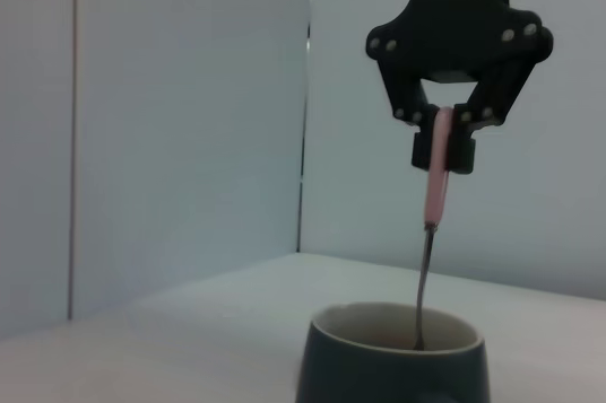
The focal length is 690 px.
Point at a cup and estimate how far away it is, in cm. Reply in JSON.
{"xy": [391, 385], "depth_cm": 28.4}
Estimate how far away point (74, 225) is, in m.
0.61
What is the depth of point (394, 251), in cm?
90.2
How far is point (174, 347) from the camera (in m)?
0.56
